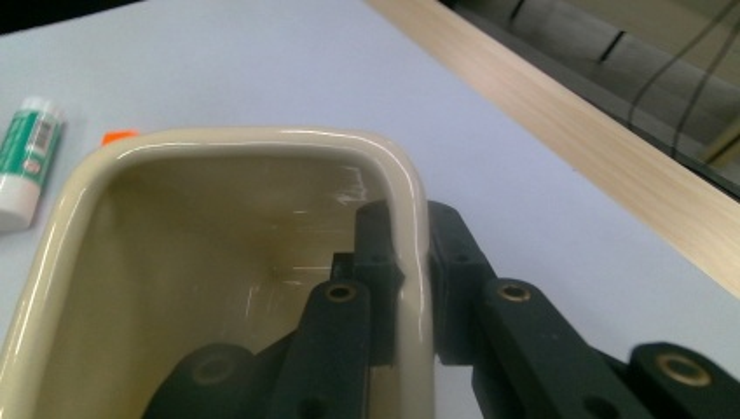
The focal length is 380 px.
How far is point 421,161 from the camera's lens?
27.3 cm

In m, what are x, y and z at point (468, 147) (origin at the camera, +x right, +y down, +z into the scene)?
(0.074, -0.046, 0.282)

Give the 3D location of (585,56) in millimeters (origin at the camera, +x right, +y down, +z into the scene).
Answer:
(884, -623, 1541)

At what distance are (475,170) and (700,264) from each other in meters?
0.167

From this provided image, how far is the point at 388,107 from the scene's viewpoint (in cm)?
30.4

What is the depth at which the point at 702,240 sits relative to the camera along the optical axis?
27.0cm

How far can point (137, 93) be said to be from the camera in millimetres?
304

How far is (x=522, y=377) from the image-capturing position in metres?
0.054

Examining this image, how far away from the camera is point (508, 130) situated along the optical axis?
294 mm

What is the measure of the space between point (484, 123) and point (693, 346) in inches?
7.49

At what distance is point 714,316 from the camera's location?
21.6 cm

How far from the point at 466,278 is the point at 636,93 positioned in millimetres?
1720

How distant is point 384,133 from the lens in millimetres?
287

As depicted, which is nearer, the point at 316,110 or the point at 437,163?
the point at 437,163

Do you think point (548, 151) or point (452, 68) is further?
point (452, 68)

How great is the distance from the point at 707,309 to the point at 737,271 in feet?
0.228

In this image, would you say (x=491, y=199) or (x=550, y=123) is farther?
(x=550, y=123)
